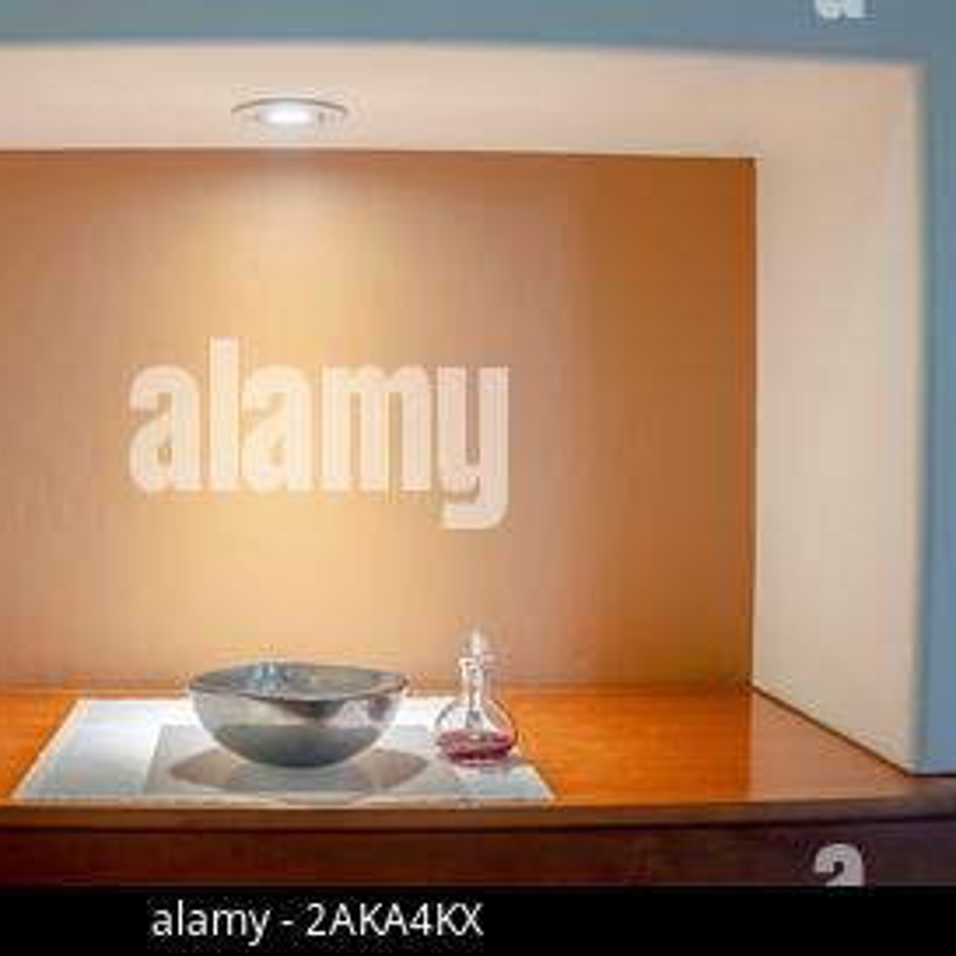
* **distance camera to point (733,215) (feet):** 7.3
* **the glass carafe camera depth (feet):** 6.4
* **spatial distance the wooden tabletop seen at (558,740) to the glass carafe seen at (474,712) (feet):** 0.3
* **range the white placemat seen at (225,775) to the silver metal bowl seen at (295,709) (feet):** 0.4
